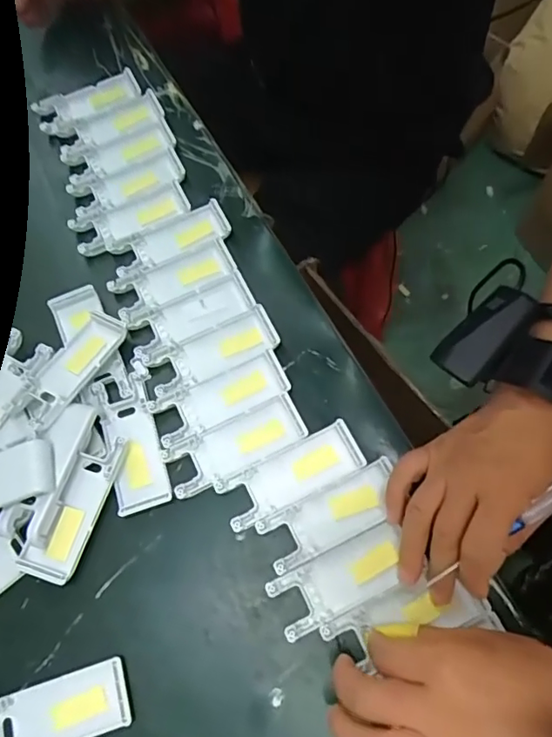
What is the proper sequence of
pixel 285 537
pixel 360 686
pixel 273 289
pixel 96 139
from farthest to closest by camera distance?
1. pixel 96 139
2. pixel 273 289
3. pixel 285 537
4. pixel 360 686

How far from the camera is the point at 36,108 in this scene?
0.542 meters

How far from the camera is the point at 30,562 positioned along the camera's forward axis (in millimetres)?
364

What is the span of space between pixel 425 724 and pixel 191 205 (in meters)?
0.419

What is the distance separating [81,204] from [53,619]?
34.8cm

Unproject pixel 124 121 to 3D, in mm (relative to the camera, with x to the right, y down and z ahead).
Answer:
(-150, -243, 531)

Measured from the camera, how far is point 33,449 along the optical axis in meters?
0.379

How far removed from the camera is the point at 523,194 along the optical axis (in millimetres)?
1382

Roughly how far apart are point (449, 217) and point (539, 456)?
114.8 centimetres

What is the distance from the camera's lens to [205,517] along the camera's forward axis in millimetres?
388

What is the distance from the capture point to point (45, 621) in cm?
36.9

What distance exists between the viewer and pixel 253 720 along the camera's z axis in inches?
13.48

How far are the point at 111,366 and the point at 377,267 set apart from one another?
2.411ft

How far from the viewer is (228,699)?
34.8cm

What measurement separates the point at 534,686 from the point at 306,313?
287 millimetres

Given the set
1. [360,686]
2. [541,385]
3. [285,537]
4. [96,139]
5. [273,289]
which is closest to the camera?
[360,686]

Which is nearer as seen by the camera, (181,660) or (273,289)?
(181,660)

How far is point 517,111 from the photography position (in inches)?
51.62

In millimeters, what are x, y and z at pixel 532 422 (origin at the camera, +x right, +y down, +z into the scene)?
(164, 34, 346)

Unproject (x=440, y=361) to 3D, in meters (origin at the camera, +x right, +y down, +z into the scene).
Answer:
(0.111, -0.004, 0.361)

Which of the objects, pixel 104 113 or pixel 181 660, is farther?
pixel 104 113

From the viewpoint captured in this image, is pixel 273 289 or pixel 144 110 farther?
pixel 144 110

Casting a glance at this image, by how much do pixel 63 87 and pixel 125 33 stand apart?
3.79 inches
